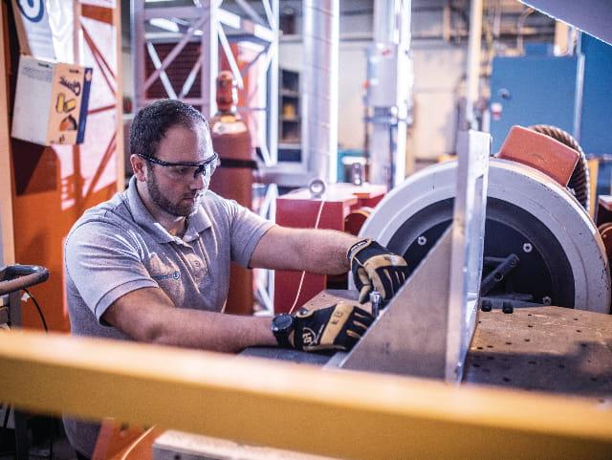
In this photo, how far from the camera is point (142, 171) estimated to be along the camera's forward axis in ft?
6.26

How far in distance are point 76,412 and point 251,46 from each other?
6.47 meters

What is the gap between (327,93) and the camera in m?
3.97

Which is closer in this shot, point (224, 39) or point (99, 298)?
point (99, 298)

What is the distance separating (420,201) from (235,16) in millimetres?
4216

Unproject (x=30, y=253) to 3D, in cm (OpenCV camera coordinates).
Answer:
(-147, 13, 305)

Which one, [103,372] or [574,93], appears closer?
[103,372]

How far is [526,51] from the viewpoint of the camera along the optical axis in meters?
6.84

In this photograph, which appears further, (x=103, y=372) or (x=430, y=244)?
(x=430, y=244)

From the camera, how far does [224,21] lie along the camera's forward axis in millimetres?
5199

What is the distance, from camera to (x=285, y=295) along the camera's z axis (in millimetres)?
2895

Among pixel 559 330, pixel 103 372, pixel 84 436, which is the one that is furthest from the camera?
pixel 84 436

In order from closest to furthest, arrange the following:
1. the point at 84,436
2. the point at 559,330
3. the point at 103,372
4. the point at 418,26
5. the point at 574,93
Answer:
the point at 103,372
the point at 559,330
the point at 84,436
the point at 574,93
the point at 418,26

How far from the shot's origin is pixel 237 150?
3.95 metres

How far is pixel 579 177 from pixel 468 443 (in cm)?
198

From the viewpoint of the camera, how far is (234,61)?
584cm

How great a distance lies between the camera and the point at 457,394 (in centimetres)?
52

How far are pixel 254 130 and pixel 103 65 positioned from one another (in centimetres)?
298

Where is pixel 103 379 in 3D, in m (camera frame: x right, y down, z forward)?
(-0.20, 0.15, 0.57)

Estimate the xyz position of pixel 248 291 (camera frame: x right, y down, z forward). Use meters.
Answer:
(-0.43, 0.45, 4.21)

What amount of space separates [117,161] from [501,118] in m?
3.59

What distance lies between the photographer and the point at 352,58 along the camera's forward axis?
524 inches

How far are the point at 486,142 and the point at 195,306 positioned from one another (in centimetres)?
113
